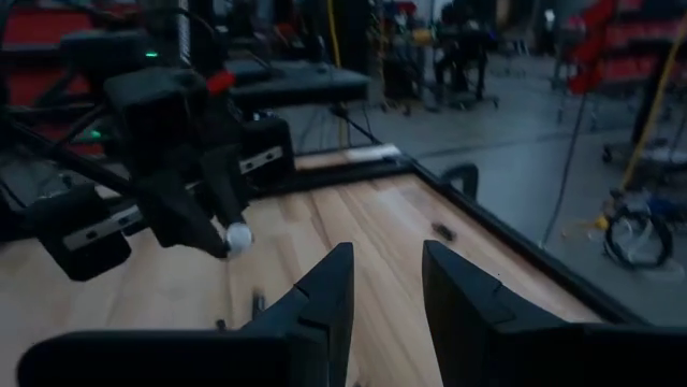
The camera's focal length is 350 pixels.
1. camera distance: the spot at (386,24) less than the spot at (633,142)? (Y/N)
N.
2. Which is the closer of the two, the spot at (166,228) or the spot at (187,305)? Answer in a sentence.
The spot at (166,228) and the spot at (187,305) differ in depth, and the closer of them is the spot at (166,228).
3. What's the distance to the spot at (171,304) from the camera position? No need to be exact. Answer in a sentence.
From the lens, the spot at (171,304) is about 42 centimeters away.
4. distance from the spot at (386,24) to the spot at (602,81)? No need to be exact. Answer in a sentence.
The spot at (386,24) and the spot at (602,81) are 245 centimeters apart.
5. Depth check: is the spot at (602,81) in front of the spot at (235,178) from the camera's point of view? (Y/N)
N.
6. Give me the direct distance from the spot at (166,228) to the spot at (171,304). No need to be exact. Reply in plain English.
Straight-line distance, the spot at (166,228) to the spot at (171,304): 23 centimeters.
